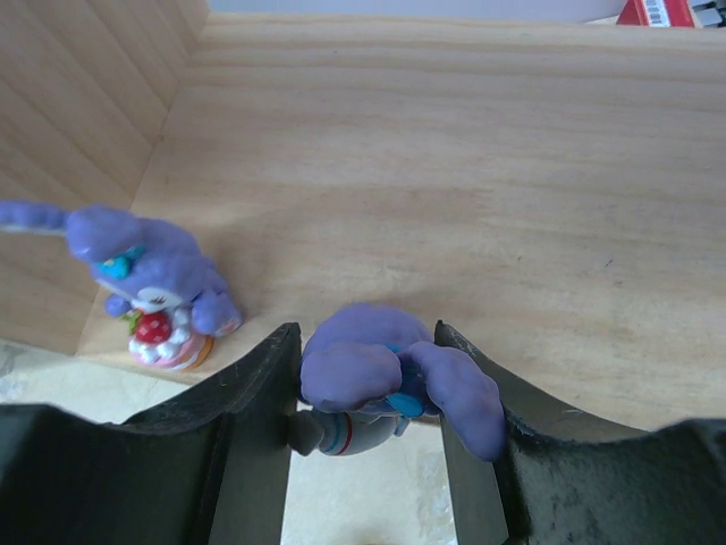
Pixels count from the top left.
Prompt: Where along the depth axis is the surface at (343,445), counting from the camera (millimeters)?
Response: The depth is 130 mm.

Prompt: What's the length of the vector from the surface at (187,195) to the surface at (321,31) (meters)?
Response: About 0.112 m, straight-line.

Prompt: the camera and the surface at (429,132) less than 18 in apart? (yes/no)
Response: Yes

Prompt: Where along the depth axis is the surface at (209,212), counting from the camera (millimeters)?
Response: That's 203 mm.

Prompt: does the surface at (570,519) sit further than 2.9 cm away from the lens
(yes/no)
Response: Yes

